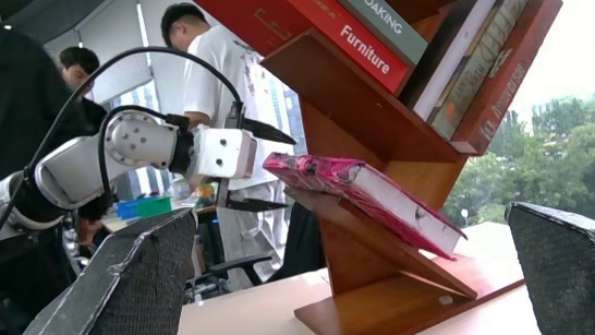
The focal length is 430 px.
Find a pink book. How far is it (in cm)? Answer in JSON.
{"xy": [363, 192], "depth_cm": 37.3}
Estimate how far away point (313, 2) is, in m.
0.41
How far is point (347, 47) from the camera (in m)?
0.42
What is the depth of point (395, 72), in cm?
44.4
